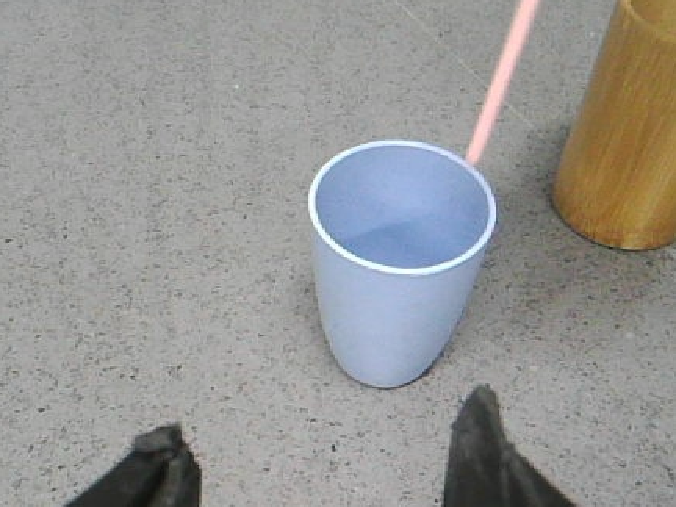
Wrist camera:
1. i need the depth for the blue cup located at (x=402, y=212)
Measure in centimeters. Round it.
37 centimeters.
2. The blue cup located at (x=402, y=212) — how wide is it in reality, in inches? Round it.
3 inches.
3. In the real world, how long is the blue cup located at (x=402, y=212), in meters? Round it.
0.11 meters.
